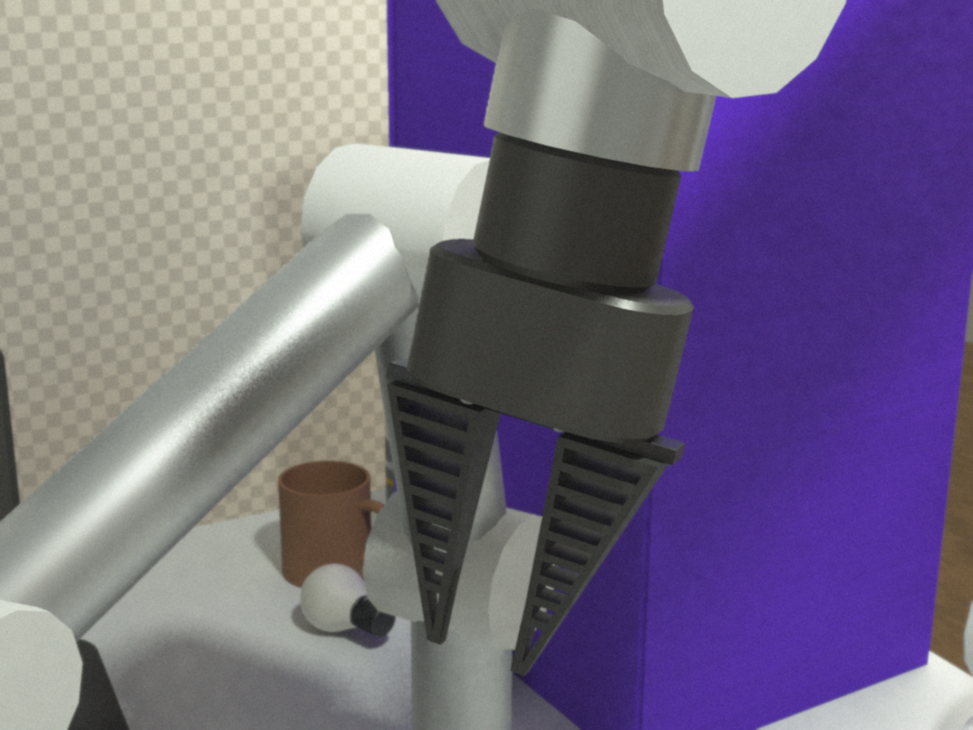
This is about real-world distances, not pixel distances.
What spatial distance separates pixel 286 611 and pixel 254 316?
0.564m

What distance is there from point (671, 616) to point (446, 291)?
0.500 meters

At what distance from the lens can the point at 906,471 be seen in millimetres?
1006

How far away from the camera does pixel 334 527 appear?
46.26 inches

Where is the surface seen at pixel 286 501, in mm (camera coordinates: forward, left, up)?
(1180, 165, -113)

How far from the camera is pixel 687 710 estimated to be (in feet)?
3.129

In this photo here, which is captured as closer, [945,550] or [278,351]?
[278,351]

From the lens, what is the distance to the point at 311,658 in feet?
3.565

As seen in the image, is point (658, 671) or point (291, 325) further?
point (658, 671)

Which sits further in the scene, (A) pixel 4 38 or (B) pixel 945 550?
(B) pixel 945 550

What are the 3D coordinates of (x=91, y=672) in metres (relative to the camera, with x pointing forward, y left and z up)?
(1.046, 0.289, -0.225)

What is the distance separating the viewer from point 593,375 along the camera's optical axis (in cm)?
46.1

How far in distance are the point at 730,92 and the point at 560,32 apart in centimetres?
5.5

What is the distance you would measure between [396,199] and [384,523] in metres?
0.207

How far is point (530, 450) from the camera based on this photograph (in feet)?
3.256

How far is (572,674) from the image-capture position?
99.2 centimetres

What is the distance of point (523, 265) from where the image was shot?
459 millimetres
